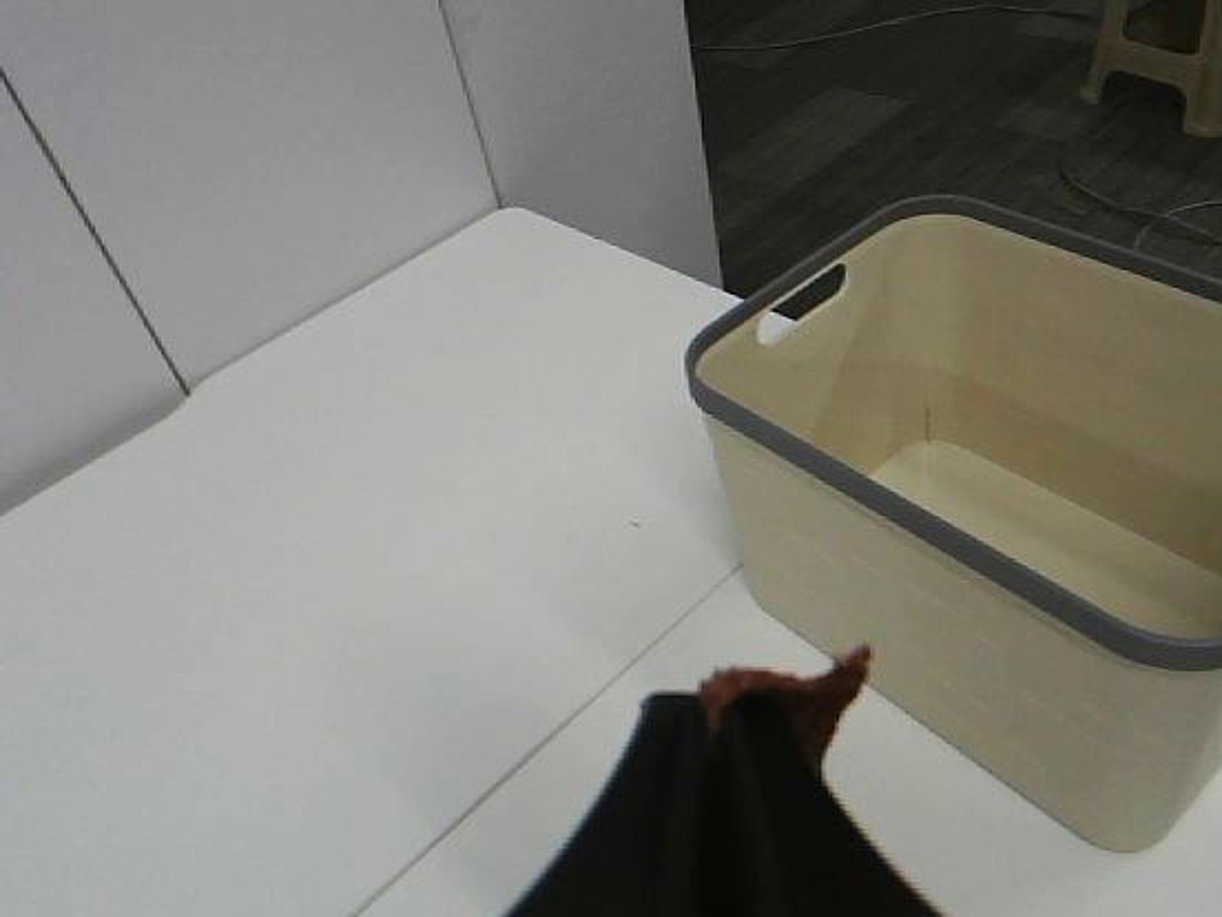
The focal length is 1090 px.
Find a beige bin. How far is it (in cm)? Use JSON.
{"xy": [1074, 475], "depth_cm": 78.8}
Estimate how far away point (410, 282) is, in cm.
116.7
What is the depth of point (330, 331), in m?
1.12
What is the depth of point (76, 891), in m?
0.69
